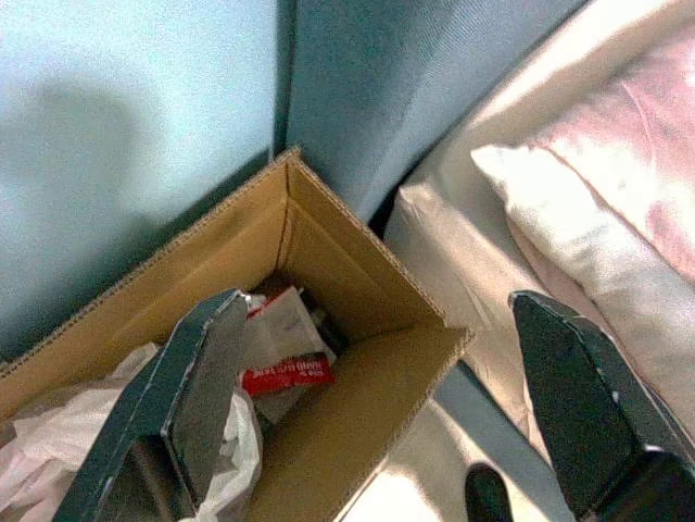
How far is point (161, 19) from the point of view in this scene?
0.231m

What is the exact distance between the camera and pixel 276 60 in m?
0.331

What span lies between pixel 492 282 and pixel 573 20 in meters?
0.364

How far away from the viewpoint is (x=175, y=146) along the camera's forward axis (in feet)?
1.058

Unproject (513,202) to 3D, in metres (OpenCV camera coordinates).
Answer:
(0.139, -0.046, 0.376)

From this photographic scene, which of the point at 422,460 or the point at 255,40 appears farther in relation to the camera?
the point at 422,460

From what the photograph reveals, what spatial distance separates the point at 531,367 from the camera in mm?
102

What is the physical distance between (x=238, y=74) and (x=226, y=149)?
0.257 feet

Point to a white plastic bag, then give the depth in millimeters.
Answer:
(64, 434), 316 millimeters

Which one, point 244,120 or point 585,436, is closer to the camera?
point 585,436

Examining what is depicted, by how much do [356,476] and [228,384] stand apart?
0.816 feet

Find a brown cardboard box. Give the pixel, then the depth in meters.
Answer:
(359, 272), 0.443 meters

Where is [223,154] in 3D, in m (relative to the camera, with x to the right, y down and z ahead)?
(-0.108, -0.088, 0.381)

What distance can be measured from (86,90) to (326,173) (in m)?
0.224

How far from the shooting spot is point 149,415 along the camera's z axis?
0.069 metres

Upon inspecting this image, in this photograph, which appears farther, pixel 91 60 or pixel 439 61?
pixel 439 61

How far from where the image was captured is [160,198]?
36.1cm

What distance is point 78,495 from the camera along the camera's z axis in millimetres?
62

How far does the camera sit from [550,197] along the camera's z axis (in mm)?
347
